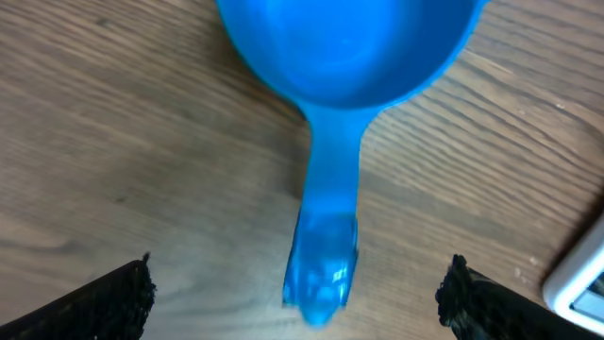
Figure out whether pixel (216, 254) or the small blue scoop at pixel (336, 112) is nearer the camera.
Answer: The nearer to the camera, of the small blue scoop at pixel (336, 112) and pixel (216, 254), is the small blue scoop at pixel (336, 112).
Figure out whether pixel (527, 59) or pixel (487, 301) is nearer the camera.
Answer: The nearer to the camera, of pixel (487, 301) and pixel (527, 59), is pixel (487, 301).
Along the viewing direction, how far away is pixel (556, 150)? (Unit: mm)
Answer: Looking through the camera, pixel (556, 150) is about 161 millimetres away.
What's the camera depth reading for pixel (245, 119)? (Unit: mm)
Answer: From the viewpoint of this photo, pixel (245, 119) is 151 millimetres away.
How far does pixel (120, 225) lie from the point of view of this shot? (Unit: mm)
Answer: The estimated depth of pixel (120, 225) from the camera is 161 millimetres.
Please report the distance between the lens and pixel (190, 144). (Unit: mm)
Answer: Pixel (190, 144) sits 152 millimetres from the camera.
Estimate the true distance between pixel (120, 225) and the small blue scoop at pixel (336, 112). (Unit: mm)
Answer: The vector from pixel (120, 225) to the small blue scoop at pixel (336, 112) has a length of 131 millimetres.
